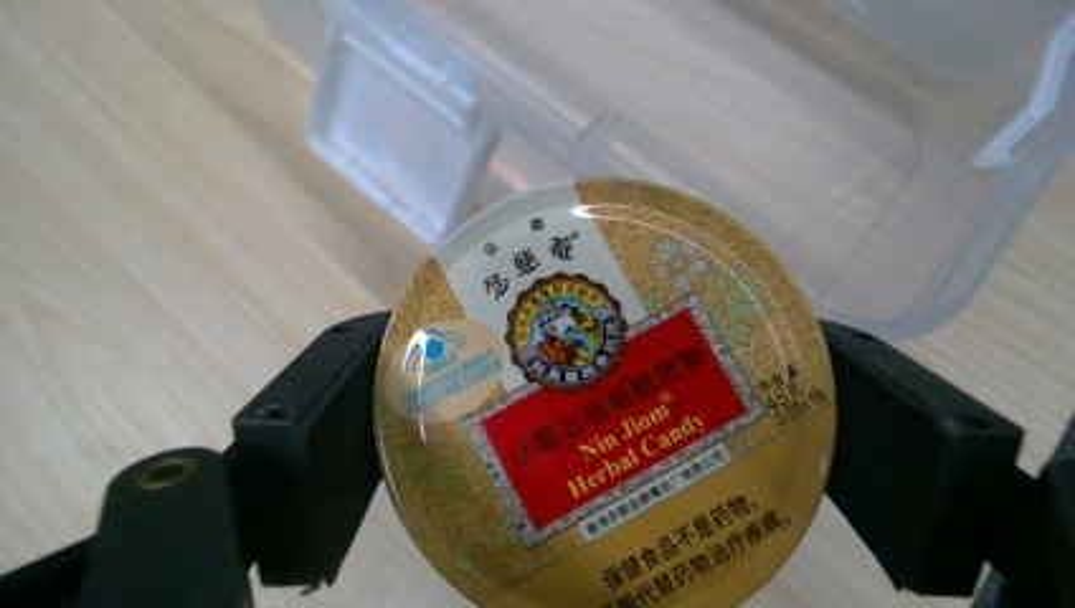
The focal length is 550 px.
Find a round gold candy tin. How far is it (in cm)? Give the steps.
Location: (607, 399)
Edge pixels: (376, 393), (832, 393)
Apparent size = 832 - 376 = 456 px
True size ≈ 5.9 cm
Depth = focal length * true size / apparent size = 550 * 5.9 / 456 = 7.1 cm
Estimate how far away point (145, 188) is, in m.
0.251
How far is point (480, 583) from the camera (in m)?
0.069
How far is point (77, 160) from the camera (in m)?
0.255
